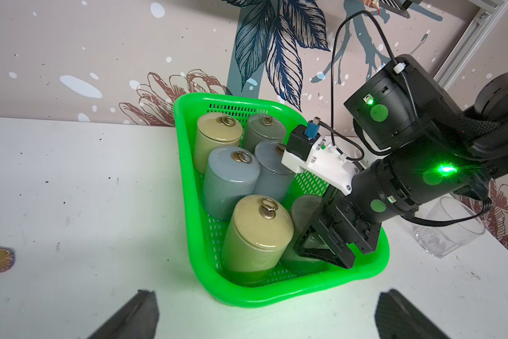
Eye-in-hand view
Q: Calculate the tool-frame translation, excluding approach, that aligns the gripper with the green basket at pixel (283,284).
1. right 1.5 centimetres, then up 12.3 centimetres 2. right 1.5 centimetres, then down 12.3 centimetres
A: 2.
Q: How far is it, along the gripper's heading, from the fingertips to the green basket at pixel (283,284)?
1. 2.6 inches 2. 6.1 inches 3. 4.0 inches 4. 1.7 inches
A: 3.
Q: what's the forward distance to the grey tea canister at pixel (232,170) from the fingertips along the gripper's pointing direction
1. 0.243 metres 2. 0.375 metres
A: 1.
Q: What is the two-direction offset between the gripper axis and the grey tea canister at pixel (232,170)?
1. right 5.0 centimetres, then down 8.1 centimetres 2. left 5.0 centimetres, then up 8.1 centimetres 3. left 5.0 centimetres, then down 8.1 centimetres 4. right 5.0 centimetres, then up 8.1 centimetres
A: 3.
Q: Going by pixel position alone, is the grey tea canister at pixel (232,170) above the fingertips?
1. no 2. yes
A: 2.
